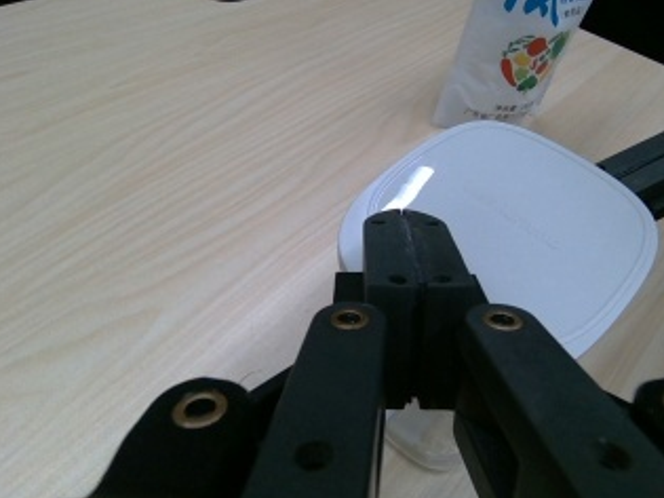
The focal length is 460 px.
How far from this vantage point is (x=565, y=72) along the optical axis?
0.410 m

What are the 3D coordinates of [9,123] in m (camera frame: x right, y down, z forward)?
(-0.215, -0.084, 0.325)

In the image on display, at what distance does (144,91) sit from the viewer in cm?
35.6

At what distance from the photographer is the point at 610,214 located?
0.372 ft

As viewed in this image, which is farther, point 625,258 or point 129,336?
point 129,336

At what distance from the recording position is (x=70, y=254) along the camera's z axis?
0.260 metres

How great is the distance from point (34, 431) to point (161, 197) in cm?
14.0

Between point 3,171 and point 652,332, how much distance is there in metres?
0.395

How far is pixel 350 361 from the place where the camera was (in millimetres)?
65

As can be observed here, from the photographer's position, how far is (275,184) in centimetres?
29.9

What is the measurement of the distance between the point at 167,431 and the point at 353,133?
300mm

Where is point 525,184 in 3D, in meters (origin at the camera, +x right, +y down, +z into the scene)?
(0.054, -0.018, 0.123)

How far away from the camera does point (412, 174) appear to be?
12.8 cm

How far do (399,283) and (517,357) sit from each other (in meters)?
0.028

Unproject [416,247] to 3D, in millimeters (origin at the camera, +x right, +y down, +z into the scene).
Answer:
(18, 0, 95)

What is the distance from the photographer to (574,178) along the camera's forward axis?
4.88 inches

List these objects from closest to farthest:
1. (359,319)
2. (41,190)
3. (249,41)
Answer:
(359,319) < (41,190) < (249,41)

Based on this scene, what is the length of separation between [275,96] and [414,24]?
0.186 metres

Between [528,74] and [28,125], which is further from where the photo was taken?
[28,125]

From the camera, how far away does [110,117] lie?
33.5cm

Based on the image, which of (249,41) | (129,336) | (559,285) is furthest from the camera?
(249,41)
